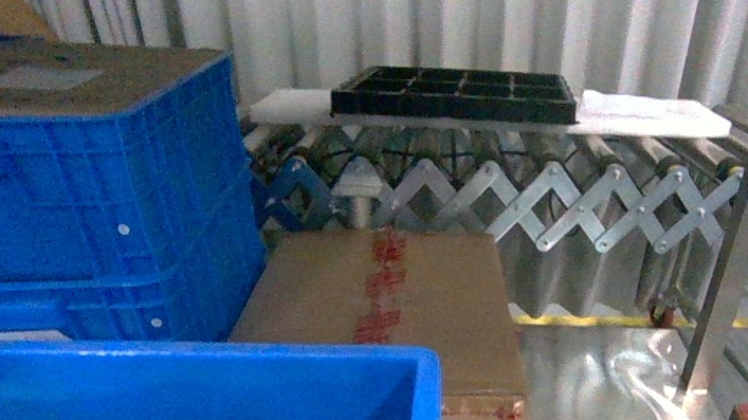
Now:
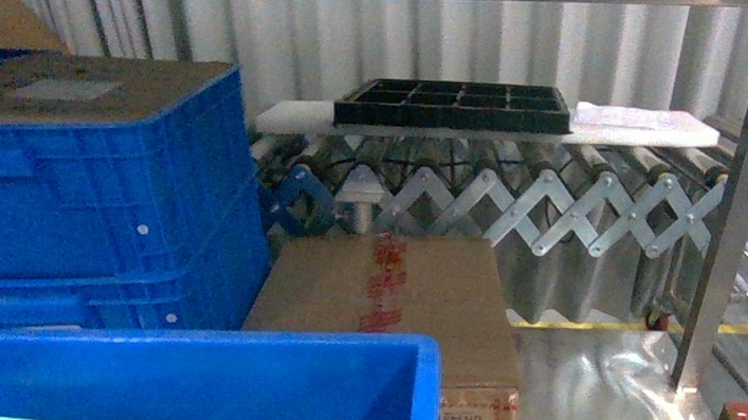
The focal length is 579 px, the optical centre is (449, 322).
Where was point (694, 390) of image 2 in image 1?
[704, 392]
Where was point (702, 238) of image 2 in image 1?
[713, 232]
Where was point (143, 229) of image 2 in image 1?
[123, 229]
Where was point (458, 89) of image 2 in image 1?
[460, 77]
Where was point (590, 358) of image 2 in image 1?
[595, 358]
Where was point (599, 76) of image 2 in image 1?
[605, 63]
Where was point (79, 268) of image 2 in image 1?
[57, 270]
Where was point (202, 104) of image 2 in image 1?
[188, 94]
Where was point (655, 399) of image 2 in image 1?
[661, 401]
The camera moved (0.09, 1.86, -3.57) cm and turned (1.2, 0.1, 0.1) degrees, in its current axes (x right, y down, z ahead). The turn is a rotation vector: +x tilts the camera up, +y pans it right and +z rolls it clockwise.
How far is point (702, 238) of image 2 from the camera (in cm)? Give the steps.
Same point in image 1: (713, 232)
Lens distortion: small
Without the rotation = (713, 232) rotated by (-1.2, -0.1, -0.1) degrees = (711, 244)
Parallax in x = 711 - 702 = 9 px, too small to triangulate
Estimated depth ~ 105.9 cm
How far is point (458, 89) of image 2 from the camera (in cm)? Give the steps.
Same point in image 1: (460, 77)
Lens distortion: small
Without the rotation = (460, 77) rotated by (-1.2, -0.1, -0.1) degrees = (458, 91)
Parallax in y = 91 - 89 = 2 px, too small to triangulate
Estimated depth ~ 131.2 cm
